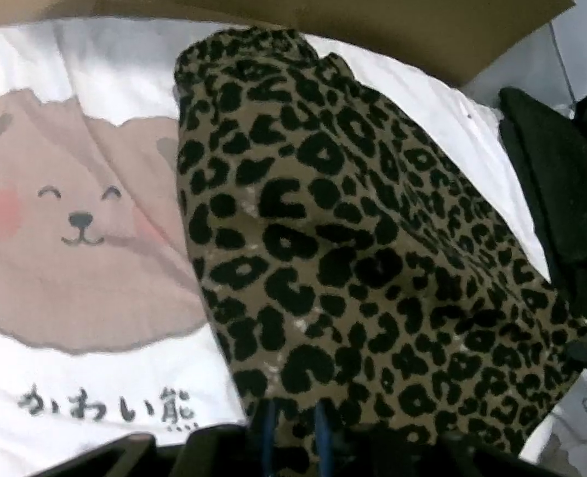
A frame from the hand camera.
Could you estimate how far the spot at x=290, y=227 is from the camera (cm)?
Roughly 22cm.
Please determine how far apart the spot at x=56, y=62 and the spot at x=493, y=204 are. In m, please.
Roughly 0.42m.
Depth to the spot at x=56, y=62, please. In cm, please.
Roughly 26cm.
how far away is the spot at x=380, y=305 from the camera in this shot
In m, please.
Roughly 0.24m.
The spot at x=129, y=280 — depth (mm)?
Roughly 212mm.
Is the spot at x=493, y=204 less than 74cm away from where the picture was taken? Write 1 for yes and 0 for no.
1
